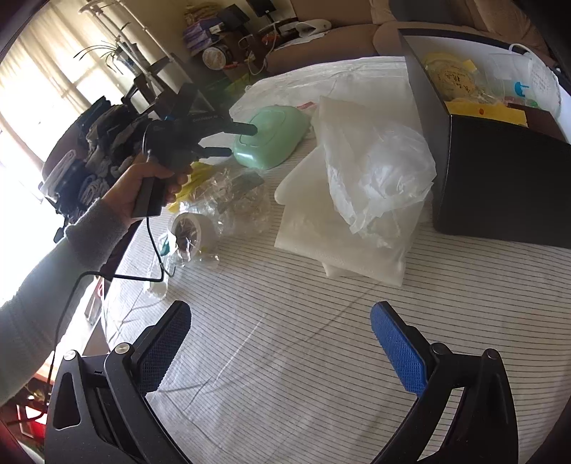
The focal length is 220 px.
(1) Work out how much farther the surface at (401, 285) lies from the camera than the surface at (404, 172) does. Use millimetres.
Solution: About 33 millimeters.
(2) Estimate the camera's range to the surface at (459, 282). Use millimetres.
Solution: 132 millimeters, roughly.
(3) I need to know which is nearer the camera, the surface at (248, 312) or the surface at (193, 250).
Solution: The surface at (248, 312) is closest.
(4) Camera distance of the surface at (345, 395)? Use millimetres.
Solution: 133 millimeters or so.
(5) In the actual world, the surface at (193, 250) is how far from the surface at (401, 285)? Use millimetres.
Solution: My estimate is 229 millimeters.
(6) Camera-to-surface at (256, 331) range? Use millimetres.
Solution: Close to 196 millimeters.
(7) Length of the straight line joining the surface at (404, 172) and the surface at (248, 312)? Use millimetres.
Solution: Estimated: 186 millimeters.
